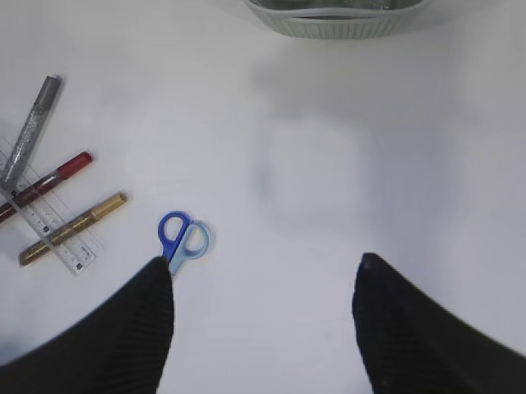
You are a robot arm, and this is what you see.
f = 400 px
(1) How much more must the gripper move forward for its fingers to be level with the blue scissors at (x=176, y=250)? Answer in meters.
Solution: 0.222 meters
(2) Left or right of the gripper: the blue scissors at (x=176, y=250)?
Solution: left
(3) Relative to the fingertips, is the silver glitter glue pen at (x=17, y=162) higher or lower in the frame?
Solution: higher
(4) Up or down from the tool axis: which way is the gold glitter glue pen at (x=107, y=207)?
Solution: down
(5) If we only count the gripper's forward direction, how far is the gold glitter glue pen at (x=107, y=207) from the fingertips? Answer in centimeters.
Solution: 24.8 centimeters
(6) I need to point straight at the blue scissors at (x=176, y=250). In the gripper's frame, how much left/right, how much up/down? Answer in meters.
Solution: left: 0.076 meters, then down: 0.144 meters
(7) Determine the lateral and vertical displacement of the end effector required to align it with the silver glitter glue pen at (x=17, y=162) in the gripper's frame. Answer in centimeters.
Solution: left: 23.9 centimeters, then down: 7.8 centimeters
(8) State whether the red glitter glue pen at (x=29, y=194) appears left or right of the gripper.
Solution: left
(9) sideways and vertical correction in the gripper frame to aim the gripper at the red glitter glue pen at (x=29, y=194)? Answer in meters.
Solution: left: 0.225 meters, then down: 0.106 meters
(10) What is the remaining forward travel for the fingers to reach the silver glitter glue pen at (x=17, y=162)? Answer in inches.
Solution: 11.3 inches
